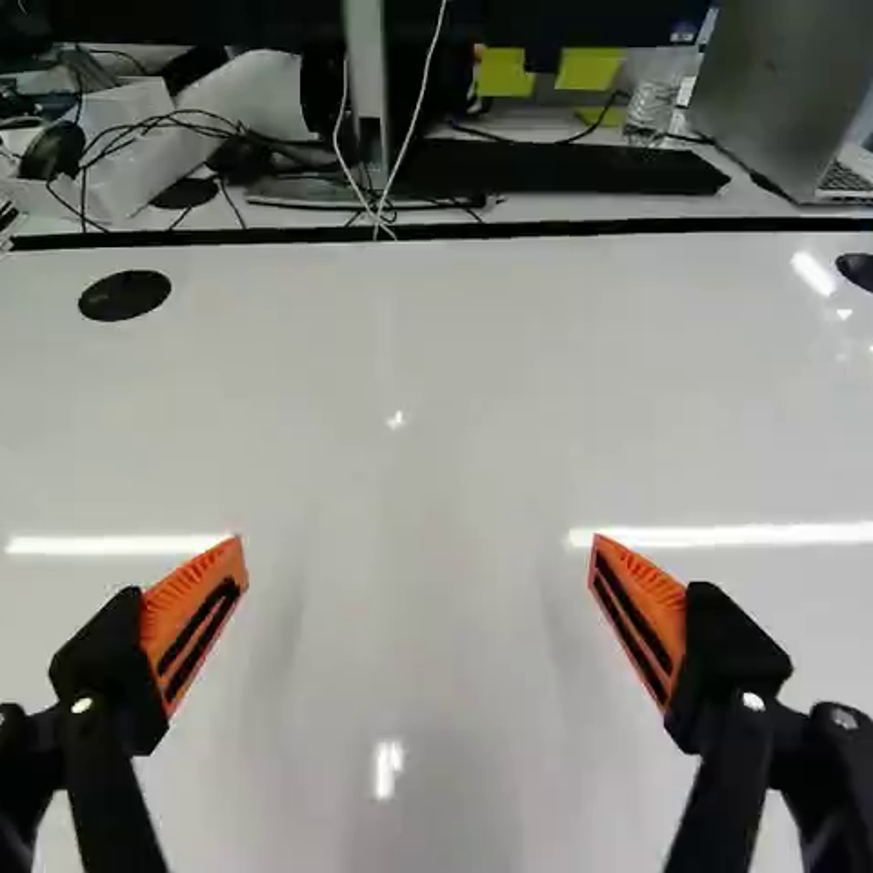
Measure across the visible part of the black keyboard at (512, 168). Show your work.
Real size ≈ 41.8 cm
Opposite edges: (402, 168), (715, 168)
Size in the image = 715 - 402 = 313 px
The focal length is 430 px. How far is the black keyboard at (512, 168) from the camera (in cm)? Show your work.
Depth = focal length × real size / size in the image = 430 × 41.8 / 313 = 57.4 cm
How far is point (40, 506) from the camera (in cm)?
29.5
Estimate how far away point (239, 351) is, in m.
0.393
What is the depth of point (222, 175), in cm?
58.7
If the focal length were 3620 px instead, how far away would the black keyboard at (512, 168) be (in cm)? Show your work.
Depth = focal length × real size / size in the image = 3620 × 41.8 / 313 = 483.4 cm
